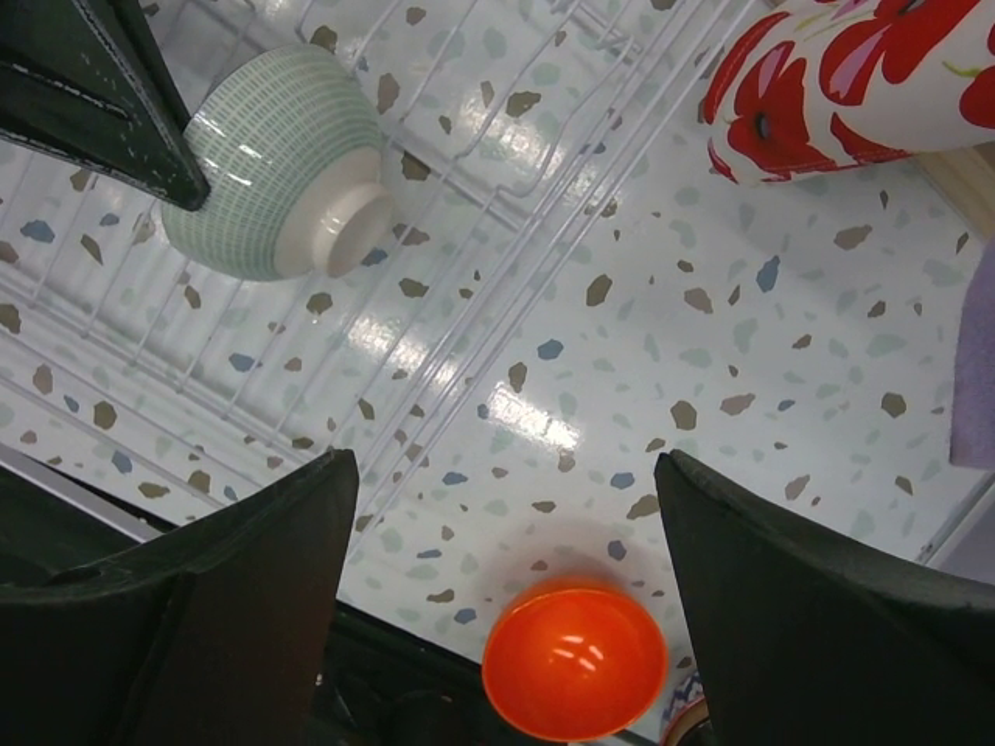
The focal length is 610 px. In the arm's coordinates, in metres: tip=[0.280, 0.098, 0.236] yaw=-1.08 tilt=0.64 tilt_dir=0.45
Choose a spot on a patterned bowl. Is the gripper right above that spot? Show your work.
Patterned bowl: at (285, 139)
Where the gripper would land: (496, 324)
Gap right in the image ~ -0.080 m
Gap up in the image ~ 0.088 m
Image right, in the arm's axes = (cos(yaw), sin(yaw)) = (cos(-1.08), sin(-1.08)) = (0.471, -0.882)
Image up, in the arm's axes = (-sin(yaw), cos(yaw)) = (0.882, 0.471)
Move = gap right * image right + gap up * image up = -0.080 * (0.471, -0.882) + 0.088 * (0.882, 0.471) = (0.040, 0.112) m
New position = tip + move = (0.280, 0.098) + (0.040, 0.112) = (0.320, 0.210) m
Length of the move = sqrt(0.040**2 + 0.112**2) = 0.119 m
Lined up (within 0.02 m)? 0.119 >= 0.02, so no
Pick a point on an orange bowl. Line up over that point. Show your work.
Orange bowl: at (576, 653)
Where the gripper would land: (496, 324)
Gap right in the image ~ 0.053 m
Gap up in the image ~ -0.220 m
Image right, in the arm's axes = (cos(yaw), sin(yaw)) = (cos(-1.08), sin(-1.08)) = (0.471, -0.882)
Image up, in the arm's axes = (-sin(yaw), cos(yaw)) = (0.882, 0.471)
Move = gap right * image right + gap up * image up = 0.053 * (0.471, -0.882) + (-0.220) * (0.882, 0.471) = (-0.169, -0.150) m
New position = tip + move = (0.280, 0.098) + (-0.169, -0.150) = (0.111, -0.052) m
Length of the move = sqrt((-0.169)**2 + (-0.150)**2) = 0.226 m
Lined up before the move (within 0.02 m)? 0.226 >= 0.02, so no
